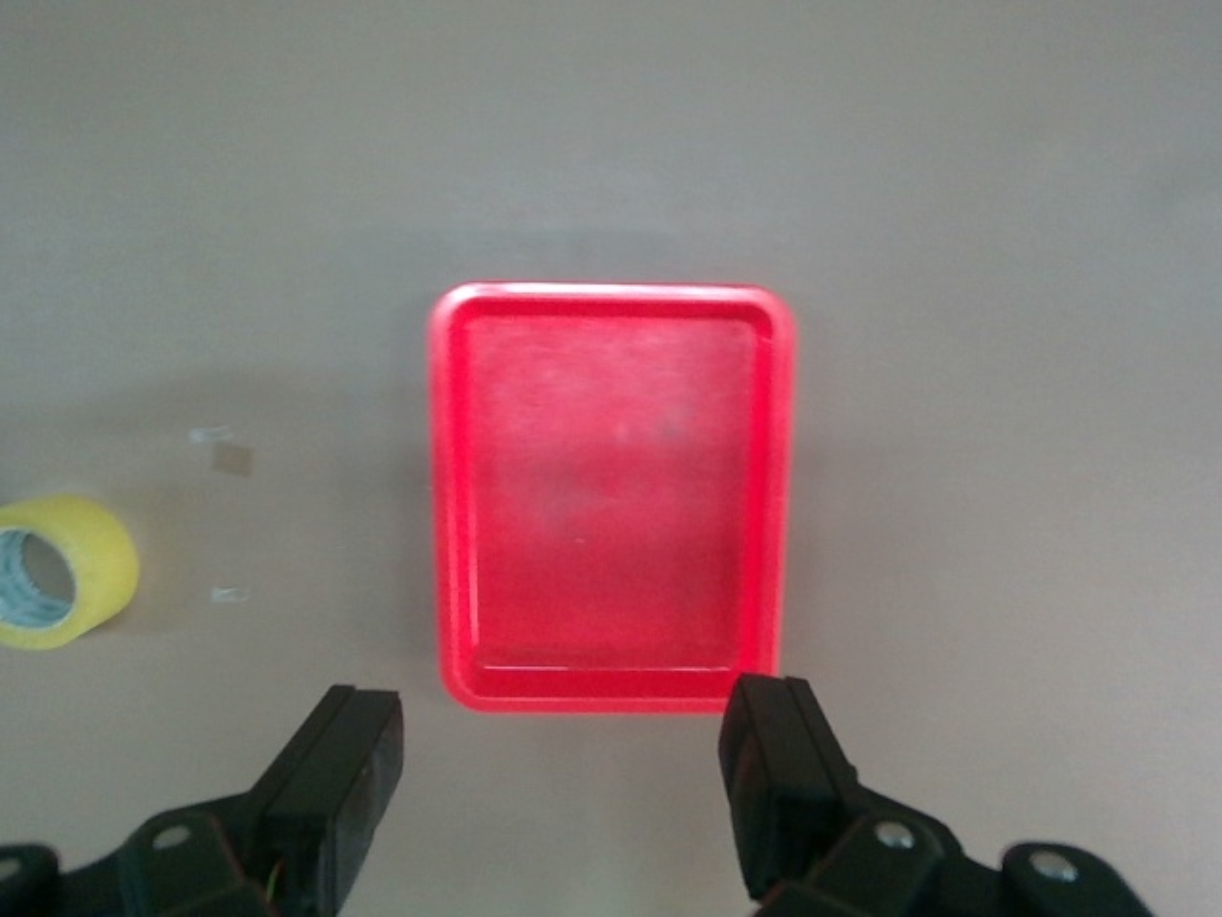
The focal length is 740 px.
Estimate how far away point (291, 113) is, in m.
0.530
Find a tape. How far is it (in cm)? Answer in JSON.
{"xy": [94, 551], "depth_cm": 55.6}
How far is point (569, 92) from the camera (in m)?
0.530
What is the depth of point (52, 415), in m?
0.569
